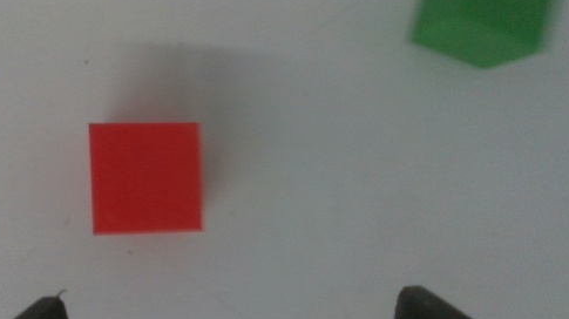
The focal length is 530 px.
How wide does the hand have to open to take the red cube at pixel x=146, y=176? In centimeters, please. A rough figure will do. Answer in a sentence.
The red cube at pixel x=146, y=176 measures 5 cm across.

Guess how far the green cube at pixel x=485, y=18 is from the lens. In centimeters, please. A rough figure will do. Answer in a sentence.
The green cube at pixel x=485, y=18 sits 26 cm from the camera.

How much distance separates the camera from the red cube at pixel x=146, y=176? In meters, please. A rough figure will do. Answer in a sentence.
The distance between the lens and the red cube at pixel x=146, y=176 is 0.24 m.

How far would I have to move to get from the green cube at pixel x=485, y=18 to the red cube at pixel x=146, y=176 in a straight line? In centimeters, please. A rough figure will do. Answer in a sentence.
Measured point to point, the green cube at pixel x=485, y=18 and the red cube at pixel x=146, y=176 are 18 cm apart.

